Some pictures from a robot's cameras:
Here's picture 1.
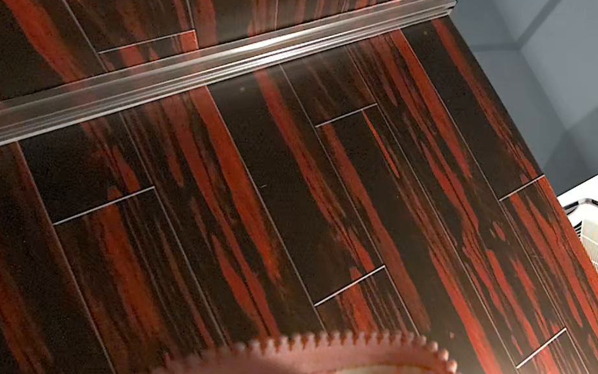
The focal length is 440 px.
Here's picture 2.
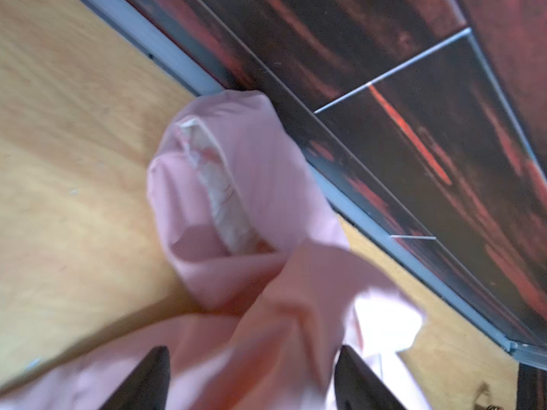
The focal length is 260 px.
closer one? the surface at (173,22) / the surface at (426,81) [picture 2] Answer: the surface at (426,81)
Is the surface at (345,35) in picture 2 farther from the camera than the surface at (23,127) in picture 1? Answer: no
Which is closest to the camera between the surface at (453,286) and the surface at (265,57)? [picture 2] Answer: the surface at (265,57)
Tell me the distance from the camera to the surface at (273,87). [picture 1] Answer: 720 mm
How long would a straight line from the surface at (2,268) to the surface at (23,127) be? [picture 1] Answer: 158 mm
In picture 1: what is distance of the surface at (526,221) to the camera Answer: 664 mm
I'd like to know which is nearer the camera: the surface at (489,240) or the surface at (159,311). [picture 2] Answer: the surface at (159,311)
